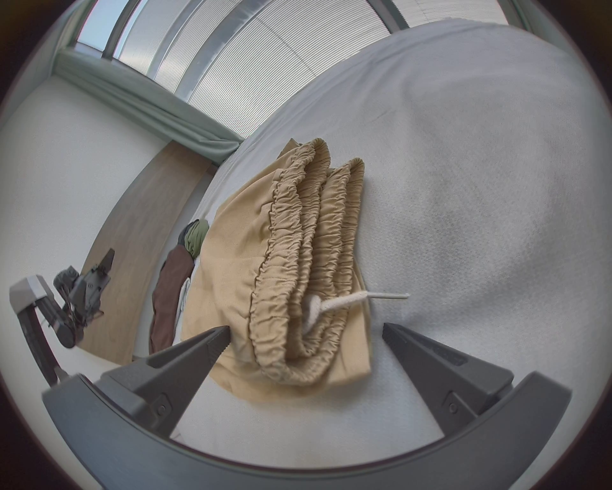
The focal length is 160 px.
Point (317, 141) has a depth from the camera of 12 cm.
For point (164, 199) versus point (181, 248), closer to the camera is point (181, 248).
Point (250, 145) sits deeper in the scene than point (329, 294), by 56 cm.
